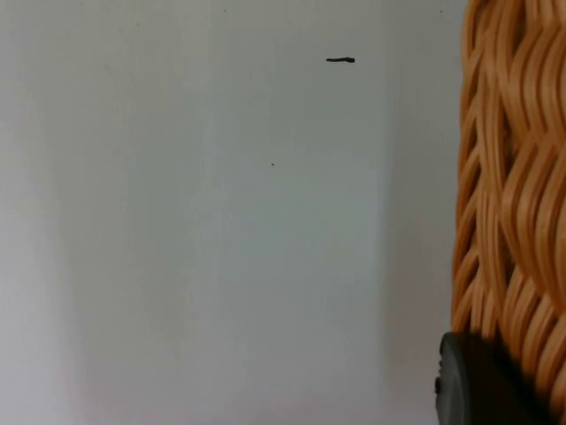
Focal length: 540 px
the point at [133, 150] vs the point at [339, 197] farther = point at [339, 197]
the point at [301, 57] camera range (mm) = 243
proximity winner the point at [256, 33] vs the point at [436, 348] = point at [256, 33]
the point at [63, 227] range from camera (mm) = 225
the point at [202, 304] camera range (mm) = 258
